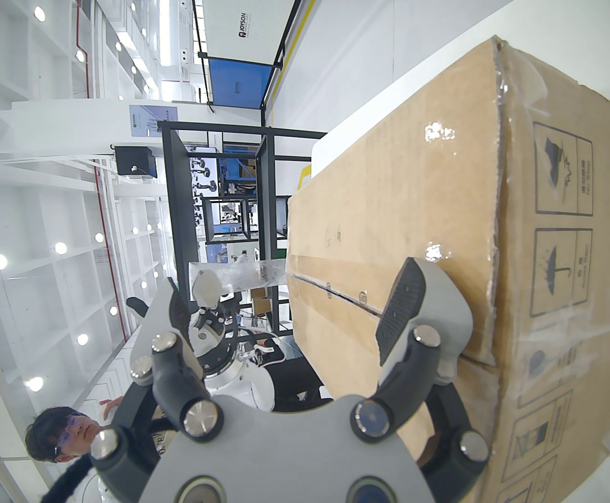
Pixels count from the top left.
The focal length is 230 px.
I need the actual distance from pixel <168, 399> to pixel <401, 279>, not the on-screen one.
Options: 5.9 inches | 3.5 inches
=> 3.5 inches
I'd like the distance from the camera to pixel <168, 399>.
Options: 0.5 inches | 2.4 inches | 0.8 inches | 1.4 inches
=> 2.4 inches
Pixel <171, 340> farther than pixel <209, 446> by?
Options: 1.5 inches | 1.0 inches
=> 1.0 inches
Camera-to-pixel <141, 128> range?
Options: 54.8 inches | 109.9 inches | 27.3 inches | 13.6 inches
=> 109.9 inches
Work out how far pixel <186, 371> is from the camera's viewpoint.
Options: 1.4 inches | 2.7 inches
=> 2.7 inches
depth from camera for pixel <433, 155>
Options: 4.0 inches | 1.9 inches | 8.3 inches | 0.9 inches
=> 4.0 inches
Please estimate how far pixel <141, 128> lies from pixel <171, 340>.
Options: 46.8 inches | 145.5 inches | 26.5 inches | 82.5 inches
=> 145.5 inches
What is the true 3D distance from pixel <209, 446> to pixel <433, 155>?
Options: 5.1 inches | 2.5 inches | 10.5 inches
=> 5.1 inches
